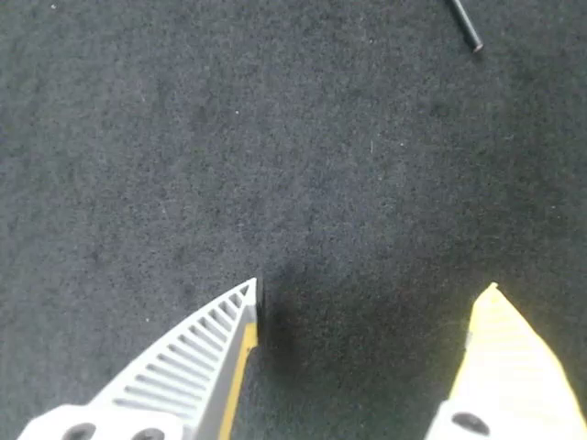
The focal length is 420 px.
Could you tell me how far apart the black tabletop at (x=276, y=137) and the surface at (x=369, y=49) really are?
a: 1.7 in b: 3.6 in
Answer: a
Which is closer to where the photo was taken from, the surface at (x=502, y=342) or the black tabletop at (x=276, y=137)?
a: the black tabletop at (x=276, y=137) b: the surface at (x=502, y=342)
Answer: b
the camera and the surface at (x=28, y=39) less than 3 in apart?
a: No b: Yes
Answer: a
What is the distance between the camera and the surface at (x=242, y=412)?
a: 5.2 in b: 11.0 in c: 7.6 in d: 16.0 in
Answer: a
What's the distance to the surface at (x=195, y=19) from the camera position?
a: 9.8 in b: 5.6 in
Answer: b
Estimate the true distance between the surface at (x=502, y=342) and the surface at (x=242, y=412).
a: 3.2 in b: 4.5 in
Answer: a
Does the surface at (x=394, y=289) lie beyond 2 in of the camera?
a: No b: Yes
Answer: b
